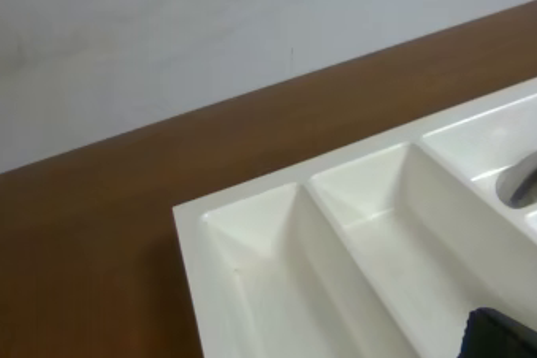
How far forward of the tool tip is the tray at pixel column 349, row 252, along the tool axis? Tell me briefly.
Approximately 173 mm.
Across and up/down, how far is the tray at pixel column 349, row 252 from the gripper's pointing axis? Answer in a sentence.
Shift 74 mm right and 109 mm down.
